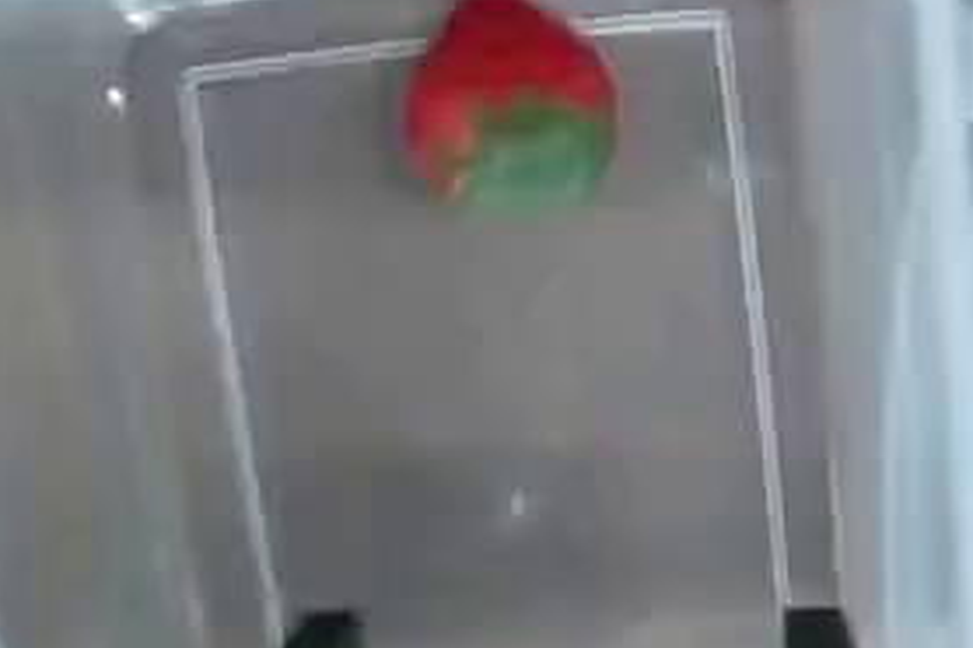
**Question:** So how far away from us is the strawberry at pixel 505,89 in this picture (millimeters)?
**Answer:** 189 mm

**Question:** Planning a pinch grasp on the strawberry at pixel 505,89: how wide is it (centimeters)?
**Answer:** 3.1 cm

